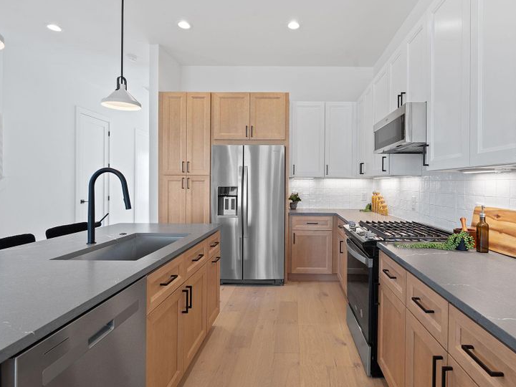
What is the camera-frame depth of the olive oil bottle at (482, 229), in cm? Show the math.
Opposite edges: (482, 205), (482, 253)
Real size parallel to the image plane ≈ 26.2 cm
Apparent size = 253 - 205 = 48 px
Focal length ≈ 300 px
Depth = focal length × real size / apparent size = 300 × 26.2 / 48 = 163.8 cm
